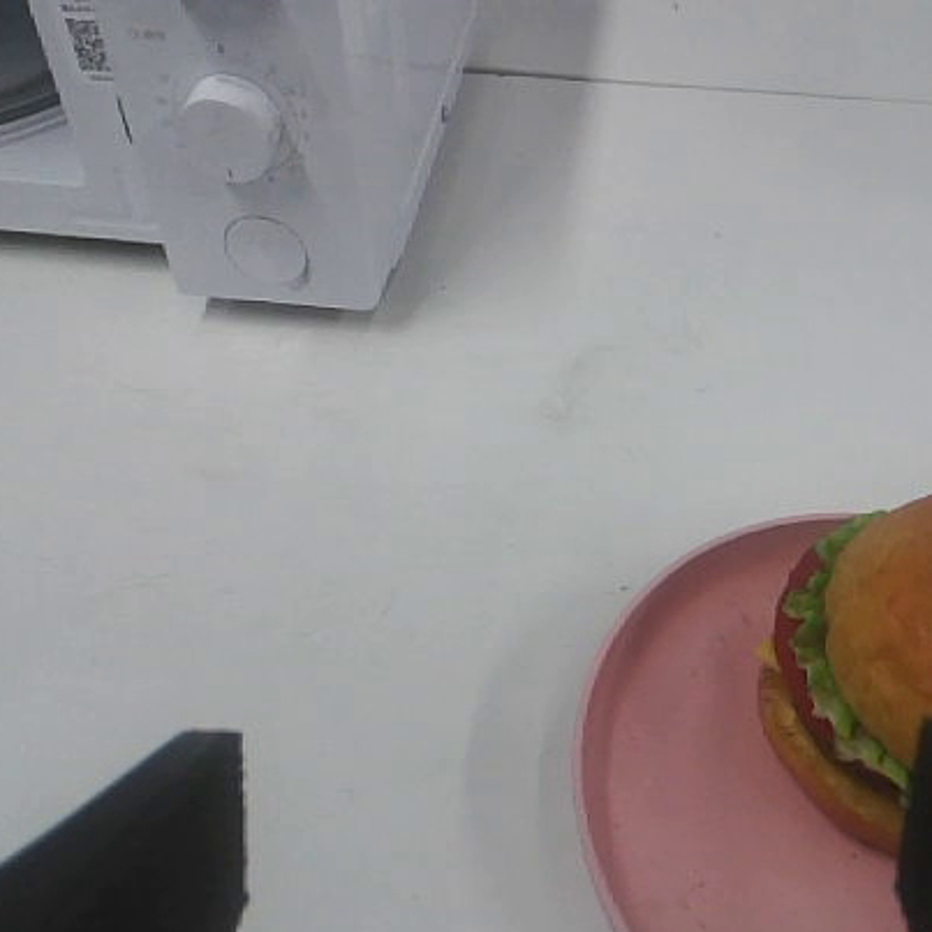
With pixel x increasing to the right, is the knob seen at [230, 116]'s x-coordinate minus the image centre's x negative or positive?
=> negative
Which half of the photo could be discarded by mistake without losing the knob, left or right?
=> right
